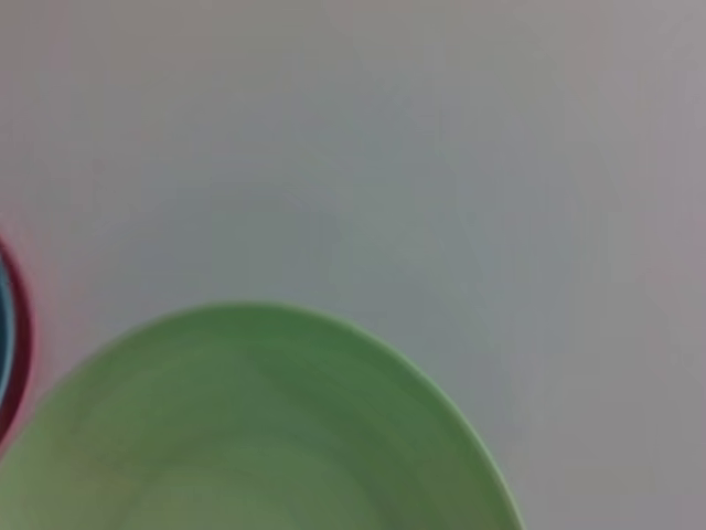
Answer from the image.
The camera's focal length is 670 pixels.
What's the depth of the surface at (688, 228) in this frame? Roughly is fine.
37 cm.
What depth does the camera see the surface at (246, 101) at? Roughly is fine.
It's about 38 cm away.
Estimate, in the real 3D scene, the distance from the surface at (684, 324) to the surface at (352, 135). Roughly is fine.
Straight line: 21 cm.
How far is the surface at (414, 366) located from the surface at (688, 228)? Roughly is fine.
Estimated: 17 cm.
How far off is the surface at (592, 51) from the surface at (246, 101)? Roughly is fine.
Looks like 20 cm.
I need to know: is the surface at (684, 324) over 15 cm from the camera? Reply YES or NO.
YES
Is the gap between the camera and the surface at (592, 51) smaller than 20 cm? Reply YES or NO.
NO
